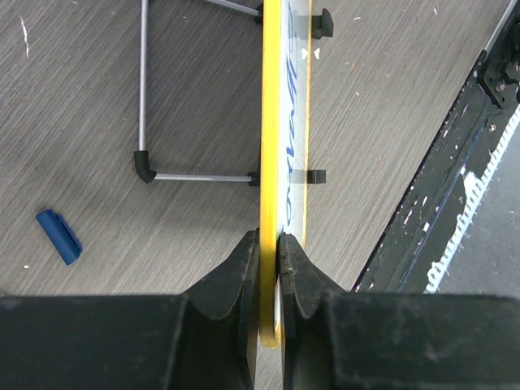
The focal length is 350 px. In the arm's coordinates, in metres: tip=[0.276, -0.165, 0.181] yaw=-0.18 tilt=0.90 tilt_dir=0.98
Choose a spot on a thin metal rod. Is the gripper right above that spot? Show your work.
Thin metal rod: at (179, 178)
Going straight down, the gripper lands at: (181, 205)
Error right in the picture ≈ -0.002 m
Error up in the picture ≈ 0.024 m
Picture right, in the arm's axes = (cos(yaw), sin(yaw)) = (cos(-0.18), sin(-0.18)) = (0.984, -0.179)
Picture up, in the arm's axes = (-sin(yaw), cos(yaw)) = (0.179, 0.984)
Move = error right × picture right + error up × picture up = -0.002 × (0.984, -0.179) + 0.024 × (0.179, 0.984) = (0.002, 0.024) m
Goal = tip + move = (0.276, -0.165) + (0.002, 0.024) = (0.278, -0.141) m
Distance to move = √(0.002² + 0.024²) = 0.024 m
Lined up (within 0.02 m)? 0.024 ≥ 0.02, so no
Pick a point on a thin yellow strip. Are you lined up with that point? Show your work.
Thin yellow strip: at (267, 149)
Going straight down, the gripper lands at: (181, 205)
Error right in the picture ≈ -0.011 m (measured in the arm's xy plane; from this camera angle, the point appears right of the landing spot)
Error up in the picture ≈ 0.037 m
Picture right, in the arm's axes = (cos(yaw), sin(yaw)) = (cos(-0.18), sin(-0.18)) = (0.984, -0.179)
Picture up, in the arm's axes = (-sin(yaw), cos(yaw)) = (0.179, 0.984)
Move = error right × picture right + error up × picture up = -0.011 × (0.984, -0.179) + 0.037 × (0.179, 0.984) = (-0.004, 0.038) m
Goal = tip + move = (0.276, -0.165) + (-0.004, 0.038) = (0.272, -0.127) m
Distance to move = √((-0.004)² + 0.038²) = 0.038 m
Lined up (within 0.02 m)? 0.038 ≥ 0.02, so no
